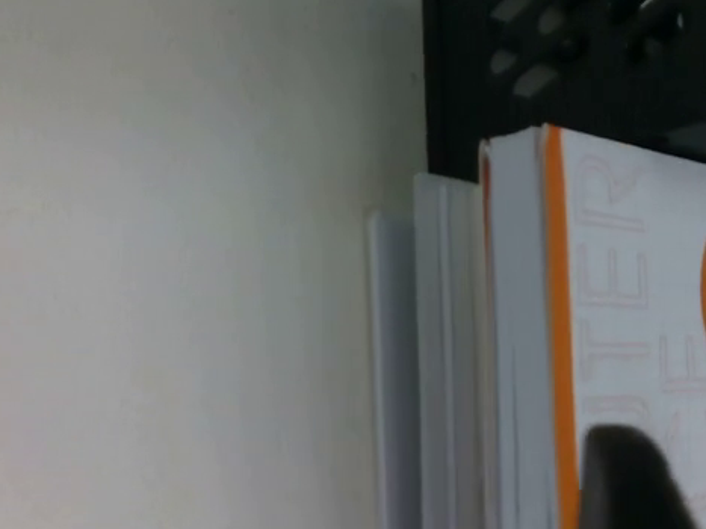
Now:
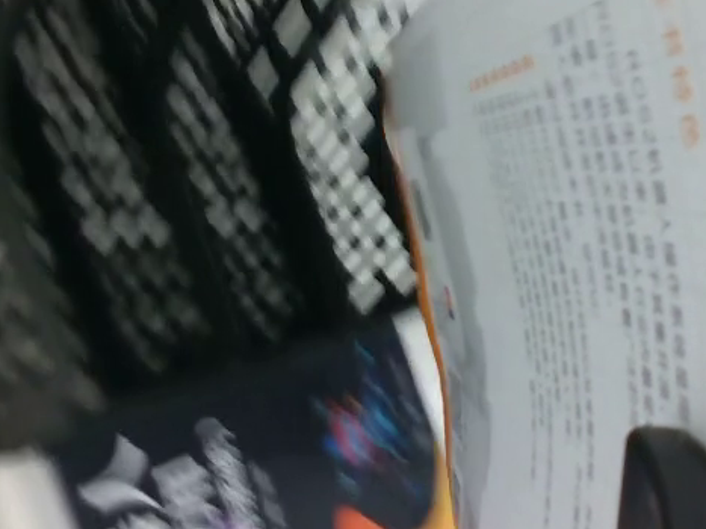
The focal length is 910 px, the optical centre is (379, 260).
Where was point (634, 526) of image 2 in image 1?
on the gripper
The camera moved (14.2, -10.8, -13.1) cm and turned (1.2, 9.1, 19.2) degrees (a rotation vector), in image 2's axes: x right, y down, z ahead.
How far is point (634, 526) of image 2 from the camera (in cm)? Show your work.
Same point in image 1: it moves with the camera, so can't triangulate
Depth by eye ≈ 10.3 cm
